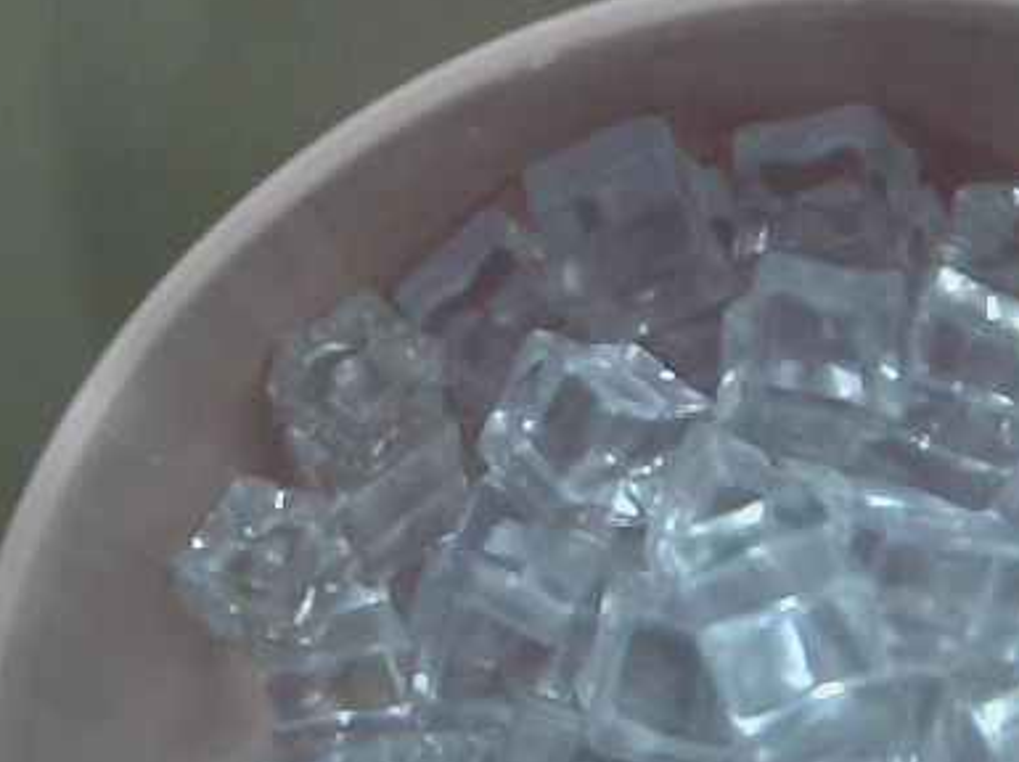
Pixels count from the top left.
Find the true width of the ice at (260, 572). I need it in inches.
It's about 0.9 in across.
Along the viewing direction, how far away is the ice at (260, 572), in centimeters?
I'd estimate 18.0 cm.
